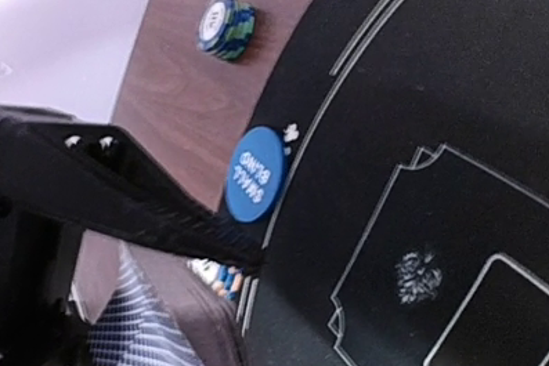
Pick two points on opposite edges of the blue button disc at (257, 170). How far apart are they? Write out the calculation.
Actual size ≈ 4.8 cm
Opposite edges: (240, 221), (271, 131)
Size in the image = sqrt((271 - 240)^2 + (221 - 131)^2) = 95 px
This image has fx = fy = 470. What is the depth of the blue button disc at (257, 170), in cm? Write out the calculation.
Depth = focal length * actual size / size in the image = 470 * 4.8 / 95 = 23.7 cm
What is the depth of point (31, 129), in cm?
11.7
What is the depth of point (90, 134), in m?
0.145
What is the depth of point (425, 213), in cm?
14.8
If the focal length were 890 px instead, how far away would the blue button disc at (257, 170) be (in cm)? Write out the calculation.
Depth = focal length * actual size / size in the image = 890 * 4.8 / 95 = 45.0 cm
